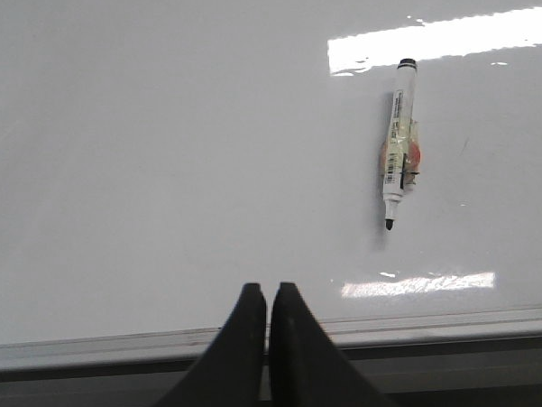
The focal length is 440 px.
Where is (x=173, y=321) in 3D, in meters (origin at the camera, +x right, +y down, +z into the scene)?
(-0.073, 0.088, 0.338)

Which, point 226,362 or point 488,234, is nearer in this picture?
point 226,362

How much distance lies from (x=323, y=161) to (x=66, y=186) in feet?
0.707

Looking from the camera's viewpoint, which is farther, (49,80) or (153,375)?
(49,80)

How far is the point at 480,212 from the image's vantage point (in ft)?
1.114

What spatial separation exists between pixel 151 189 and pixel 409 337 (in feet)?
0.751

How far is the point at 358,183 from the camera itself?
0.353m

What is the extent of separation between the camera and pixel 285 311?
98 millimetres

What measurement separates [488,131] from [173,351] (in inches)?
11.65

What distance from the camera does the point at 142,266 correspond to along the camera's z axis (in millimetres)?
350

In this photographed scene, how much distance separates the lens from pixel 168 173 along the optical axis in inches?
14.55

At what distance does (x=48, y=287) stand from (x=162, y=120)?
16.2cm

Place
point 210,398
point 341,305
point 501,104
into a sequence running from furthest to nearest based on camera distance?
point 501,104
point 341,305
point 210,398

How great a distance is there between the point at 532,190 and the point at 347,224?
0.141 m

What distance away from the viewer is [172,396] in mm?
68

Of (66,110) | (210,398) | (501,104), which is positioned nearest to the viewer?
(210,398)

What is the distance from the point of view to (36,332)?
34.4 cm

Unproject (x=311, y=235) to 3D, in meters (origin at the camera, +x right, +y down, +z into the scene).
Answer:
(0.032, 0.024, 0.346)

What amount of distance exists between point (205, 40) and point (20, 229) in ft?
0.742

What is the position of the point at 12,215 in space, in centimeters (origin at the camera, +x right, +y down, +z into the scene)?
(-21.4, 1.0, 37.2)

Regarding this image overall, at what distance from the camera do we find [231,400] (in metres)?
0.067

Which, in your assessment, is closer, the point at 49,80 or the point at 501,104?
the point at 501,104

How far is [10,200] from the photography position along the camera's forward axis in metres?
0.375
